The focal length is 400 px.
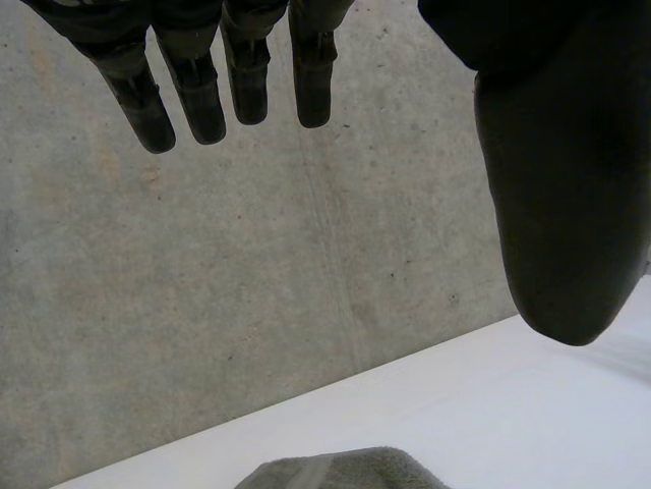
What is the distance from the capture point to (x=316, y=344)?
688 millimetres

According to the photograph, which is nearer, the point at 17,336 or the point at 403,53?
the point at 17,336

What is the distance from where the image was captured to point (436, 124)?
2.391 feet

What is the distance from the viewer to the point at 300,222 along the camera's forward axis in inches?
26.31

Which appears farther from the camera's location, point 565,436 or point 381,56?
point 381,56

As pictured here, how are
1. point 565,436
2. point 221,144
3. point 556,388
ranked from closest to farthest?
point 565,436
point 556,388
point 221,144

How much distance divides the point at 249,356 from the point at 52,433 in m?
0.302

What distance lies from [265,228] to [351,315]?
0.698ft

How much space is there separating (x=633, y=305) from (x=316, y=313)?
57.5cm

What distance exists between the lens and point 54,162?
564 millimetres

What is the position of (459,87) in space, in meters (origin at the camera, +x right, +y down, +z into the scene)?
(0.246, -0.298, 0.737)

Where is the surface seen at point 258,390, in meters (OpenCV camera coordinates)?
(-0.113, 0.238, 0.664)

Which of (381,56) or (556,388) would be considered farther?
(381,56)

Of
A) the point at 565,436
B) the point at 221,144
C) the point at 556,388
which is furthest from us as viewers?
the point at 221,144

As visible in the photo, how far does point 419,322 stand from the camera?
2.431ft

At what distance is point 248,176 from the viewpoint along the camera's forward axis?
640 millimetres

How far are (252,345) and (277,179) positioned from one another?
10.85 inches

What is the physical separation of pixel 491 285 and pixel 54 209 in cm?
75.7

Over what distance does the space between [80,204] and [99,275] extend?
107mm

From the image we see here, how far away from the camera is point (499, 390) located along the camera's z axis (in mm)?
556

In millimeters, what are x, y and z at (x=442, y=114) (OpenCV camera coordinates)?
(214, -245, 731)

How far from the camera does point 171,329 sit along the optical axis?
0.621 meters

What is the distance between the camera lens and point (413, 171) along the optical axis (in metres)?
0.721
